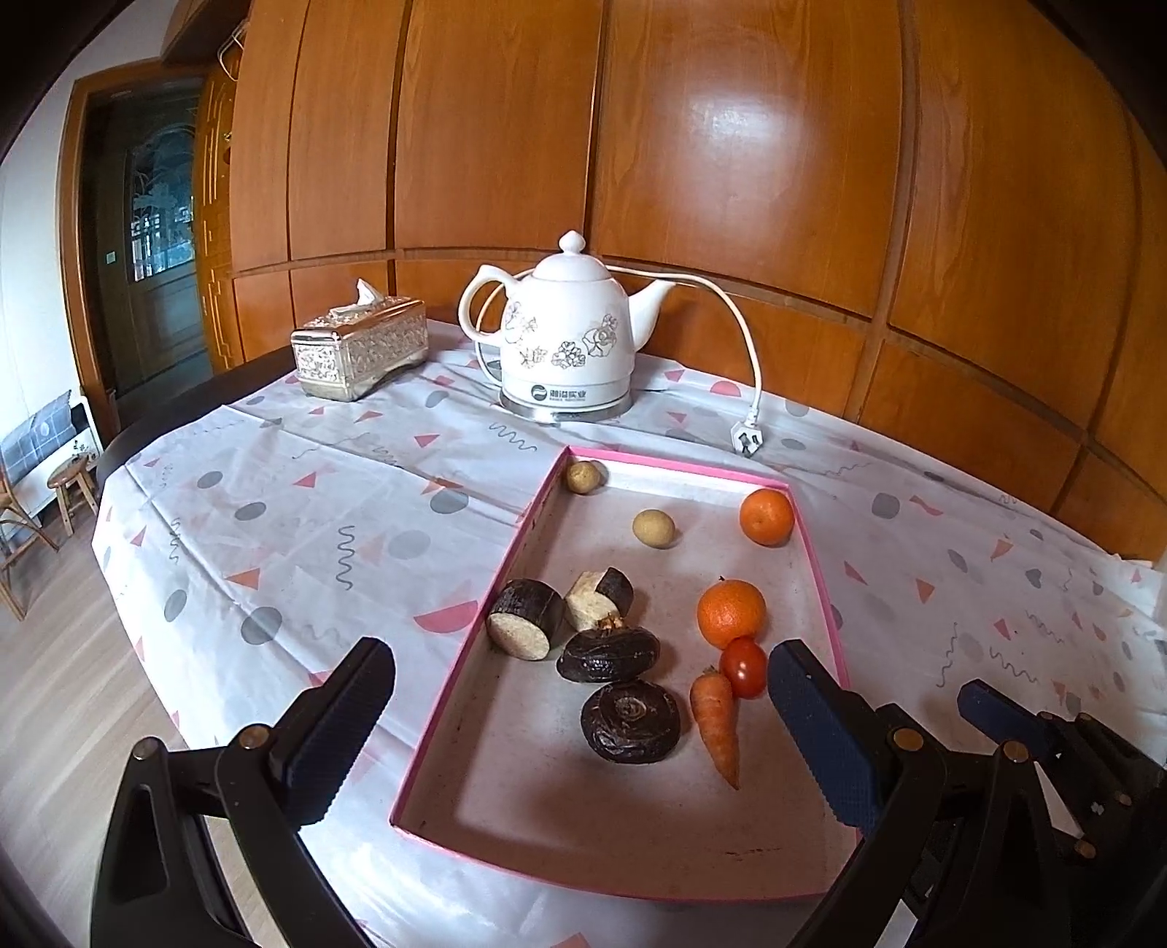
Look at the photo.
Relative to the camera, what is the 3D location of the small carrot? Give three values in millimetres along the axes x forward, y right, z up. (191, 62, -89)
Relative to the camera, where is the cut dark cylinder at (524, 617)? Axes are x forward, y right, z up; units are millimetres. (208, -26, -52)
